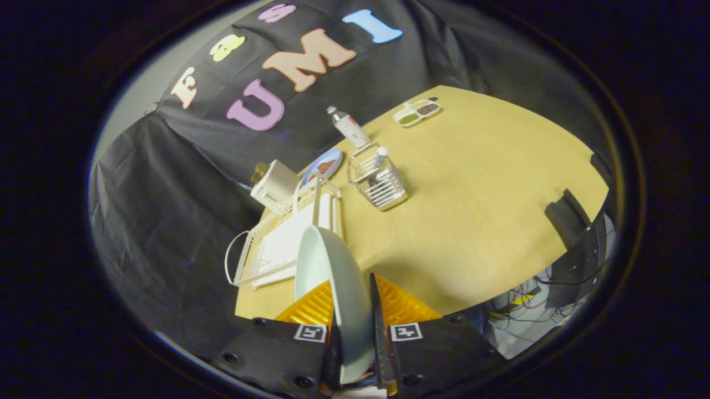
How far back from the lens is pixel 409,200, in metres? About 0.320 m
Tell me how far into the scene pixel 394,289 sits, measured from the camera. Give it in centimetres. About 11.5 cm
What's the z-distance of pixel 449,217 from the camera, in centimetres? About 25.1 cm
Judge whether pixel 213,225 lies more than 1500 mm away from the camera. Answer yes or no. No
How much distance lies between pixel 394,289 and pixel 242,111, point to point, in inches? About 41.8 in
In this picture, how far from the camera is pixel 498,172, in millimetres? About 229 mm
